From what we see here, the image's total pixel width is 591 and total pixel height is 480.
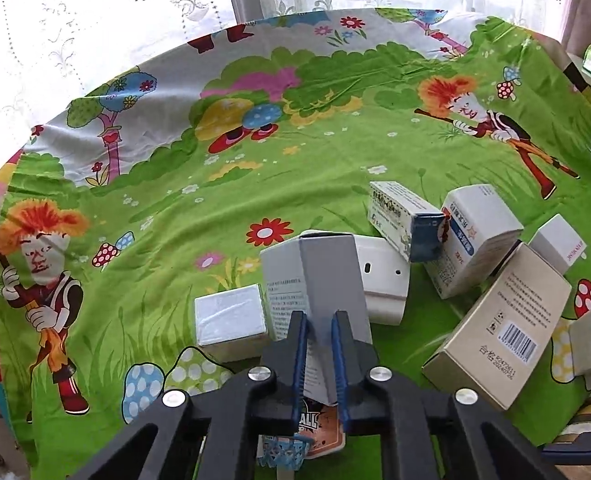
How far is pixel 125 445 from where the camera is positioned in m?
0.05

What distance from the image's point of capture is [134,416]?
0.15m

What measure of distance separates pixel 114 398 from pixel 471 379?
0.24m

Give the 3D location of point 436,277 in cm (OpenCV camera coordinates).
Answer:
(9.6, 2.6, 17.6)

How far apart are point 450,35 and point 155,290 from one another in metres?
0.61

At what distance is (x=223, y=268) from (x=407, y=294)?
0.481 feet

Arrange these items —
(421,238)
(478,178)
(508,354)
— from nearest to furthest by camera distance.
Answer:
(508,354) < (421,238) < (478,178)

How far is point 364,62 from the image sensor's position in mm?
376

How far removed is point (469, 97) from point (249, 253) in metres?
0.39

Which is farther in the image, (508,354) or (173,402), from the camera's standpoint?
(508,354)

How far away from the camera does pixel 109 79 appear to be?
337 millimetres

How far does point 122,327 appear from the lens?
209 millimetres

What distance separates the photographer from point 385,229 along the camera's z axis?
193 millimetres

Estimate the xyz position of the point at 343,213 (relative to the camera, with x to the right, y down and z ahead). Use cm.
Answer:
(4.2, -2.3, 24.4)

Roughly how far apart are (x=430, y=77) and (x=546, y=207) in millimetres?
274

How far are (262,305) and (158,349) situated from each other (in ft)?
0.33

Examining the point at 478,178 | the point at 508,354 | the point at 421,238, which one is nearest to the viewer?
the point at 508,354

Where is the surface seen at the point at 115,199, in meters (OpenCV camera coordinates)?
(-0.231, -0.053, 0.306)

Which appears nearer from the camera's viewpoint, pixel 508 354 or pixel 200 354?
pixel 508 354

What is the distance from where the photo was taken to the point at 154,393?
161 millimetres

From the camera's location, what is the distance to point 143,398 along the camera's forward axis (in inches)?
6.27

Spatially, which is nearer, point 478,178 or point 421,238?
point 421,238

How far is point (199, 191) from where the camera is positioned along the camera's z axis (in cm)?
30.2
